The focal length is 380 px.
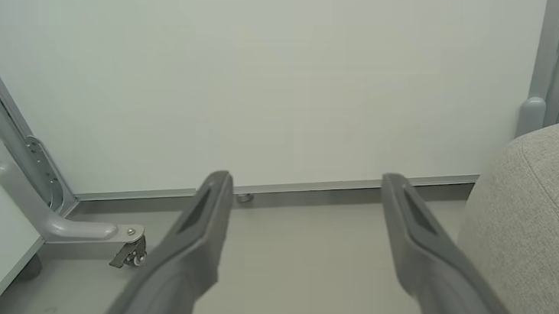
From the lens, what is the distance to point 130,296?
0.235 ft

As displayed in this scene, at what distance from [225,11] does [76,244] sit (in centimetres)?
58.2

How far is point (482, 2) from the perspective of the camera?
1.771 feet

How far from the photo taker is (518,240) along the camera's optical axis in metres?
0.312

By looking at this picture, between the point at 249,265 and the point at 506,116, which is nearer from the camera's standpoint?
the point at 506,116

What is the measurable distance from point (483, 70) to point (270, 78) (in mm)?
354

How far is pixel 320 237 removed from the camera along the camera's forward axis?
0.747 metres

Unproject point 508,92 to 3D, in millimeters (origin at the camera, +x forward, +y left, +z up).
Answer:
(609, -386, 108)

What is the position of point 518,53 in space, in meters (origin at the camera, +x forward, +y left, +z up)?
(0.572, -0.380, 0.164)

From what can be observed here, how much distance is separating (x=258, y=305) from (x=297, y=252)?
0.419 ft

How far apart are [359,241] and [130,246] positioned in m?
0.445

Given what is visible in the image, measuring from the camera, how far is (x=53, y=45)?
0.673m

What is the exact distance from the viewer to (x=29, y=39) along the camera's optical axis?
0.673 meters

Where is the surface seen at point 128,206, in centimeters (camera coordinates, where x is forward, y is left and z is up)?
(93.4, 37.1, -12.3)

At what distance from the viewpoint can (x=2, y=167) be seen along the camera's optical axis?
0.676 m

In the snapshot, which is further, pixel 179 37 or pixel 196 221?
pixel 179 37

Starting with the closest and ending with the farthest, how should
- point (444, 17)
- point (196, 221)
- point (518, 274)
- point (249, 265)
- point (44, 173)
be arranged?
point (196, 221)
point (518, 274)
point (444, 17)
point (249, 265)
point (44, 173)

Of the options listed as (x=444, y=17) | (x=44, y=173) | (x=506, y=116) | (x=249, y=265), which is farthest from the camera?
(x=44, y=173)

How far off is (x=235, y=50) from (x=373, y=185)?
1.230 ft

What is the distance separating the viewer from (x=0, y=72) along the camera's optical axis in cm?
72.0

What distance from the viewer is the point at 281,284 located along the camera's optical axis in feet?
2.205

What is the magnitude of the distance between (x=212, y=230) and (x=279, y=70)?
1.899 ft

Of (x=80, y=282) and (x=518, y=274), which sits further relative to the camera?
(x=80, y=282)
